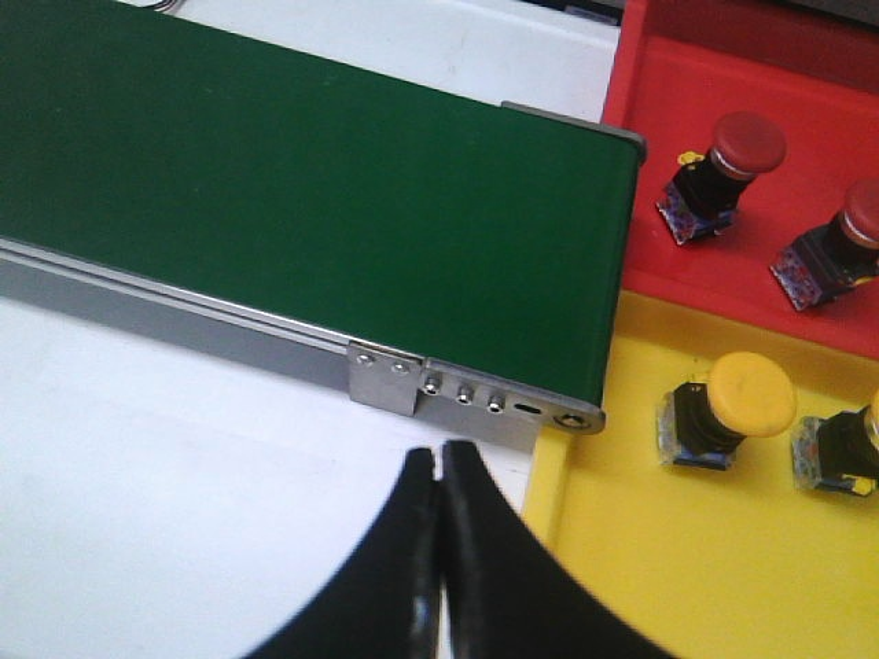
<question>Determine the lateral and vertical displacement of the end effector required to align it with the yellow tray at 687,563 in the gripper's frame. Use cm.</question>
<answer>Move 11.5 cm to the right and 15.3 cm down.</answer>
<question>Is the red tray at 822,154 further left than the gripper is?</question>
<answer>No</answer>
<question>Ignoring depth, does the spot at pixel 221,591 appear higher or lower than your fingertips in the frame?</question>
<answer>In the frame, the spot at pixel 221,591 appears lower than the fingertips.</answer>
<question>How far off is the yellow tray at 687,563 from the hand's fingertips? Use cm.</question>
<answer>roughly 25.3 cm</answer>
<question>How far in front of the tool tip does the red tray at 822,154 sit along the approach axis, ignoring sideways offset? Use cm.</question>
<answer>It's 36.4 cm.</answer>
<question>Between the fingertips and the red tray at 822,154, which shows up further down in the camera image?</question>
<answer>In the camera image, the fingertips appear further down.</answer>
